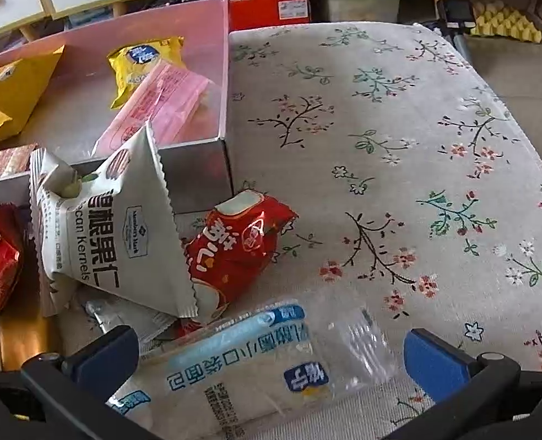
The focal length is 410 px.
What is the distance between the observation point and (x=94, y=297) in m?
0.16

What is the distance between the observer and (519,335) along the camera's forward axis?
154 mm

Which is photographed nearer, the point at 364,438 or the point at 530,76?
the point at 364,438

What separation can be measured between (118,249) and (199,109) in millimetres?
116

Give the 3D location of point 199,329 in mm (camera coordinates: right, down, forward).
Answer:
(-30, 46, 166)

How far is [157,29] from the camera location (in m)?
0.32

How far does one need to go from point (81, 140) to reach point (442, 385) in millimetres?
271

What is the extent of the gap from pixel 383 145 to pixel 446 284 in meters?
0.10

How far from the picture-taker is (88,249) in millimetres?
145

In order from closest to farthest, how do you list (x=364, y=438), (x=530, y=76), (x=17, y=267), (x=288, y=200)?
(x=364, y=438) < (x=17, y=267) < (x=288, y=200) < (x=530, y=76)

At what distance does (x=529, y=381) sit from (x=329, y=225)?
13.6cm

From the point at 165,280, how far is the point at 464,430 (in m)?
0.13

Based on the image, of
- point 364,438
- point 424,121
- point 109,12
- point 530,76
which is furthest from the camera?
point 109,12

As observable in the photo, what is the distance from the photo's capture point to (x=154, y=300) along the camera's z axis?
16.2cm

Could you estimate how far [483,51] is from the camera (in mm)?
921

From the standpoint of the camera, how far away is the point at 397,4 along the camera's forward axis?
0.96 m

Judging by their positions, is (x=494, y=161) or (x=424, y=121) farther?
(x=424, y=121)

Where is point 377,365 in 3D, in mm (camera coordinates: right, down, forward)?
(43, 59, 156)

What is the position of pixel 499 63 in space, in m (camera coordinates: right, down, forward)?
(0.589, -0.412, 0.887)

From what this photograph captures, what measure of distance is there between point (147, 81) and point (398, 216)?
167 millimetres

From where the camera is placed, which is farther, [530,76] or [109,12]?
[109,12]

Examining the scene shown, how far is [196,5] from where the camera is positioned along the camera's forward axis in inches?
12.08

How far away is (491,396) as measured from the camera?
6.8 cm
